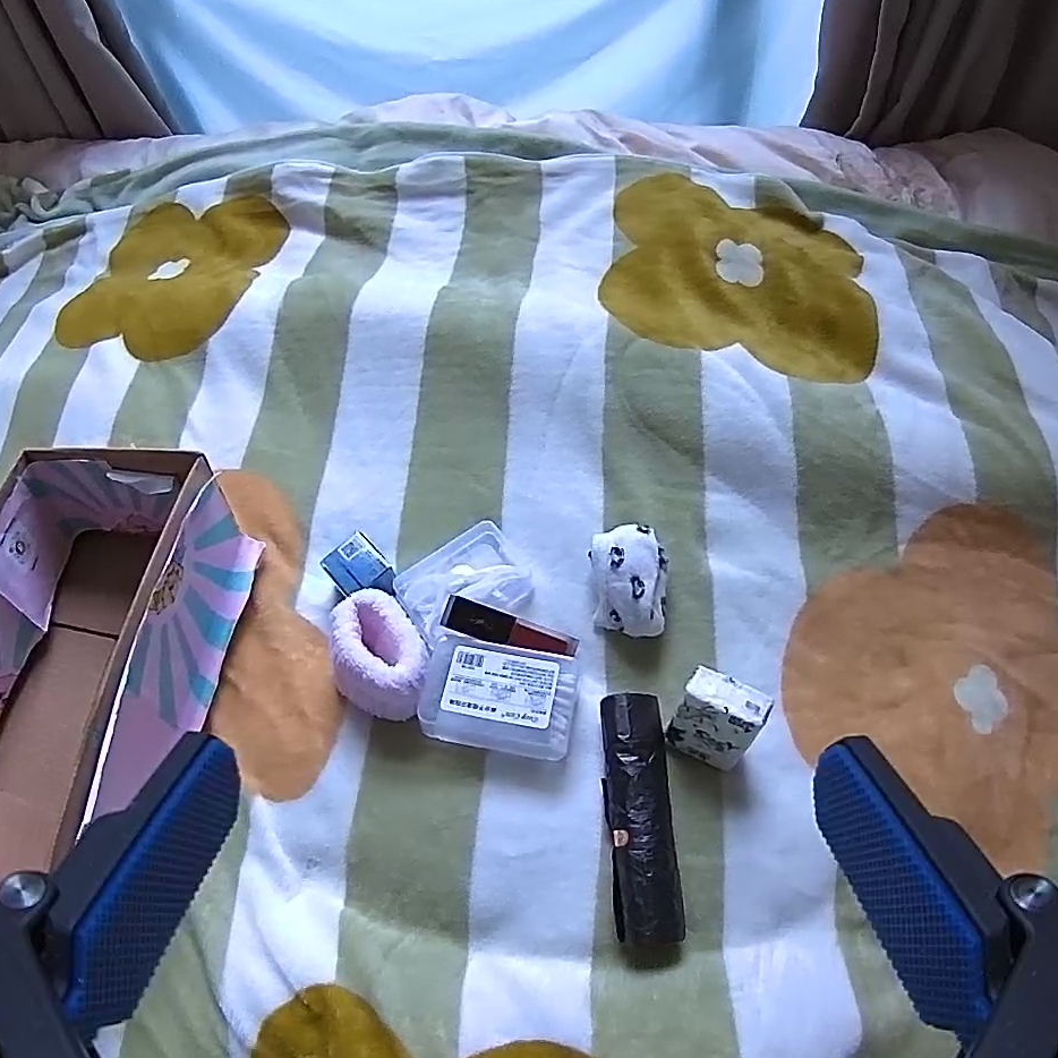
Do you know how wide the pink scrunchie is? Round it.
=> 6 centimeters
Estimate, in the real 3D scene, the distance from the flowered striped blanket at (931, 480) to the small patterned box at (718, 715). Round it.
=> 24 centimeters
Which is the more distant of the flowered striped blanket and the small patterned box at (718, 715)?
=> the flowered striped blanket
